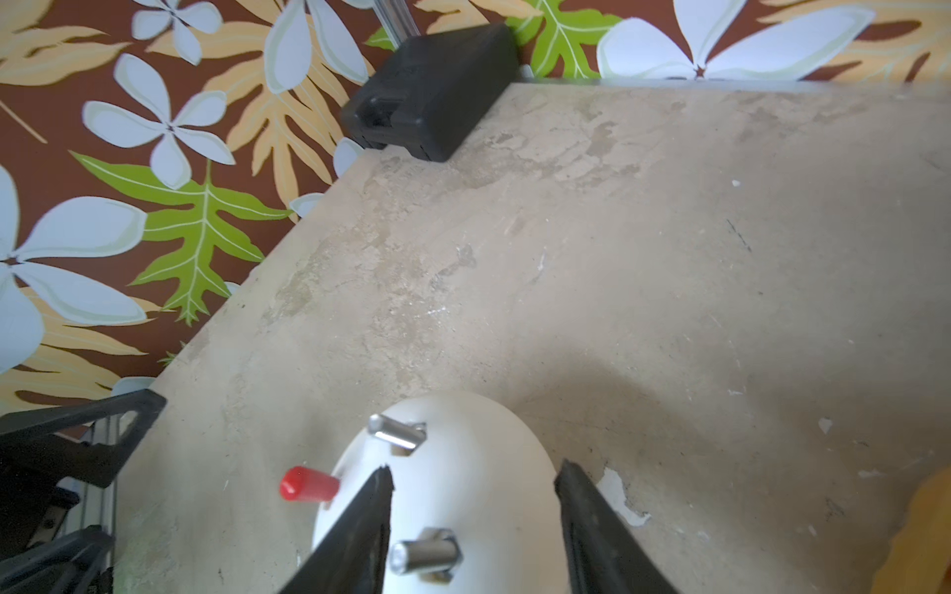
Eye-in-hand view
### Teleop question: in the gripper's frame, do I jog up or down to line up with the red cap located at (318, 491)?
Go down.

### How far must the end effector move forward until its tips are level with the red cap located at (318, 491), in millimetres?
23 millimetres.

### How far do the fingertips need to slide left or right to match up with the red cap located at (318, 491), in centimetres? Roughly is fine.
6 centimetres to the left, roughly.

